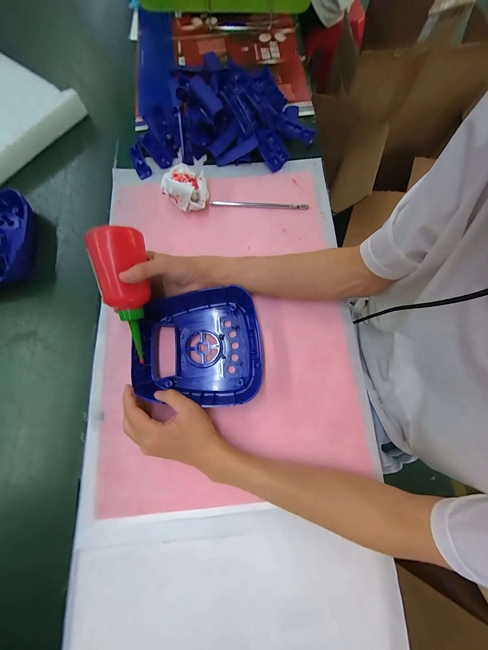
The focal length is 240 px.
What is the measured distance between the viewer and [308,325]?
1.285ft

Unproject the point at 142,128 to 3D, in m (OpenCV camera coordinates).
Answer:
(-0.205, -0.397, 0.485)

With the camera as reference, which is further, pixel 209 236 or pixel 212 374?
pixel 209 236

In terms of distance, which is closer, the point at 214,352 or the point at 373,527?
the point at 373,527

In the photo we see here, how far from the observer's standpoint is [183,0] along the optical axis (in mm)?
544

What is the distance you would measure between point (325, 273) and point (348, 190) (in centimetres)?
109.6

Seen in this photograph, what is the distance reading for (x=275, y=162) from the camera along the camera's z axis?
46.5 centimetres

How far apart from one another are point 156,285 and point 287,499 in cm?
32.6

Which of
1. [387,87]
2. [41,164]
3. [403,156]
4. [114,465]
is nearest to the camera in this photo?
[114,465]

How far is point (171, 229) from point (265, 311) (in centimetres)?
23.3

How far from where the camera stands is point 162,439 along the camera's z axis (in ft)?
0.915

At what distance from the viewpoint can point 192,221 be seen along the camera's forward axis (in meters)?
0.441

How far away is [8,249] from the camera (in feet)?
1.355

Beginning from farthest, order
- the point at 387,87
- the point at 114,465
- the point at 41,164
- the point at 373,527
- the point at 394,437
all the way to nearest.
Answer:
the point at 387,87
the point at 41,164
the point at 394,437
the point at 114,465
the point at 373,527

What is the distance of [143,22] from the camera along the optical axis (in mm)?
548

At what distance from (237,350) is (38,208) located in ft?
1.526

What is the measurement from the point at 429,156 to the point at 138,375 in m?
1.410

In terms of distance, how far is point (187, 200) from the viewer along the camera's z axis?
403 millimetres

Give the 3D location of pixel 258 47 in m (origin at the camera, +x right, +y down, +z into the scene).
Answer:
(0.034, -0.640, 0.557)

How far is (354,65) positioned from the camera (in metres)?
1.194

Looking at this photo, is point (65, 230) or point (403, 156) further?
point (403, 156)

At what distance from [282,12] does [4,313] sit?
2.934 feet

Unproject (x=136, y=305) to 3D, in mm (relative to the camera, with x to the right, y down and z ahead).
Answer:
(-138, -24, 309)
